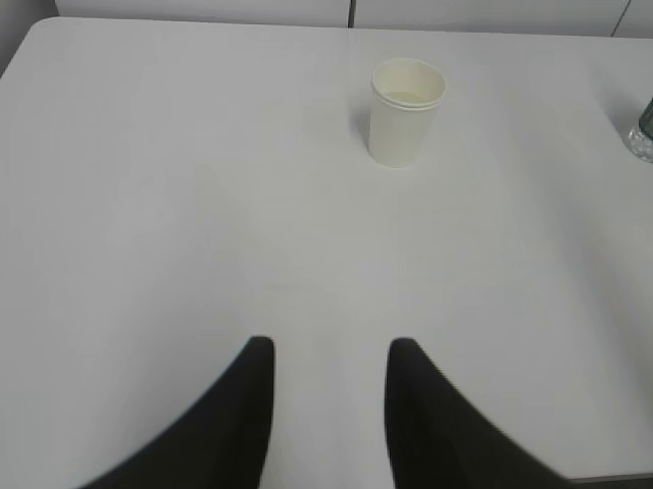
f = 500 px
Could you estimate how far the spot at (480, 189) is from the camera, in centimetres?
48.5
How far are the spot at (218, 136) and the spot at (245, 426) from each other, in centimetres?
44.9
Who is nearer to the camera, the spot at (478, 159) or the spot at (223, 234)?
spot at (223, 234)
distance camera the spot at (218, 136)
Report lengths in centimetres.
50.7
camera to the spot at (245, 426) distance pls
Report lengths in centimetres.
8.7
Give me the depth of the spot at (146, 147). Report lengths in centimetres.
48.7
